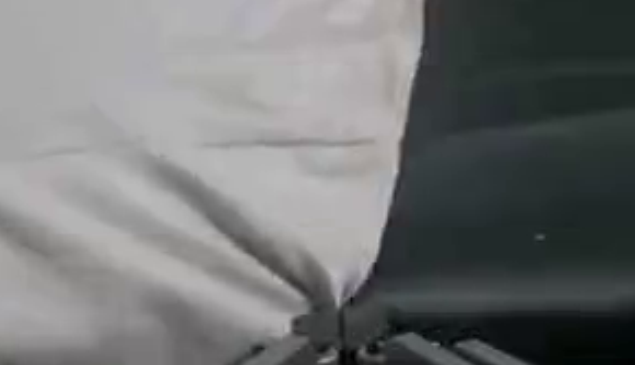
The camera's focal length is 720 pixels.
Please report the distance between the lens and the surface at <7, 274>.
25.4cm.
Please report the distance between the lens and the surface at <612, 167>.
30.5cm.
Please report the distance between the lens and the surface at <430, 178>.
30.0cm.
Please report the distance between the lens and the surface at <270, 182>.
28.9cm.
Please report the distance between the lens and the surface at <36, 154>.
29.8cm.
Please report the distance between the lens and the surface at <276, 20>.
37.8cm.
